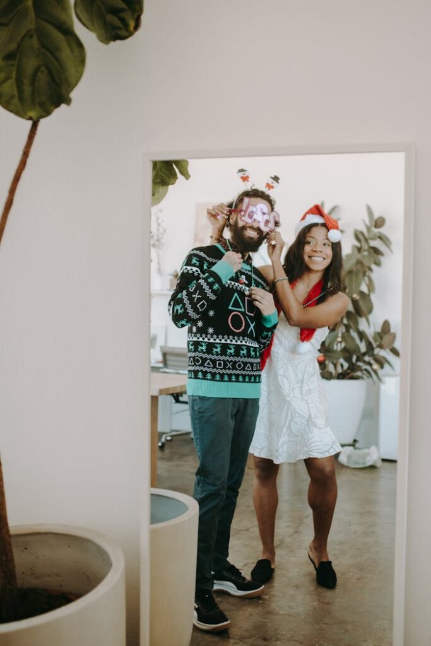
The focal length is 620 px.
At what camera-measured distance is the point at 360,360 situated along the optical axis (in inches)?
59.7

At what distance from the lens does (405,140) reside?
1498mm

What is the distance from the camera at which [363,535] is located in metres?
1.51

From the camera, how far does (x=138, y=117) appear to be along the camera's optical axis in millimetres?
1657

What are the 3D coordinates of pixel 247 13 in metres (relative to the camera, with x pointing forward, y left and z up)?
(1.58, -0.08, 0.79)

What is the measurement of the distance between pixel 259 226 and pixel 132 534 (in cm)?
90

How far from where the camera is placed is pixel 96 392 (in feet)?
5.65

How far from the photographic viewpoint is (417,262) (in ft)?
4.91

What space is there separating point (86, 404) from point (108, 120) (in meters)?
0.78

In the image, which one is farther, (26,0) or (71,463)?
(71,463)

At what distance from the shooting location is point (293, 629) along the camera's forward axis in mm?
1535

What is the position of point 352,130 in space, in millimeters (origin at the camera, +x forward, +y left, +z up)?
(1530, -338, 476)

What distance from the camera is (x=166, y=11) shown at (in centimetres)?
164

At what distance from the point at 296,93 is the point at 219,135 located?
22cm

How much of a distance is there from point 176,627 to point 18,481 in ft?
1.99

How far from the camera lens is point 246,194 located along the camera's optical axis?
1538 millimetres

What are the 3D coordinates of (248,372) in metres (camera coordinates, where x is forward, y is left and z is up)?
(1.56, -0.08, -0.12)

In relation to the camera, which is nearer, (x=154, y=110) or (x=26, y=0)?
(x=26, y=0)

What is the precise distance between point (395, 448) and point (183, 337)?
59 centimetres

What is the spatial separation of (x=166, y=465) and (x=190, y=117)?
912 mm

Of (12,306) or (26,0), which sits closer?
(26,0)
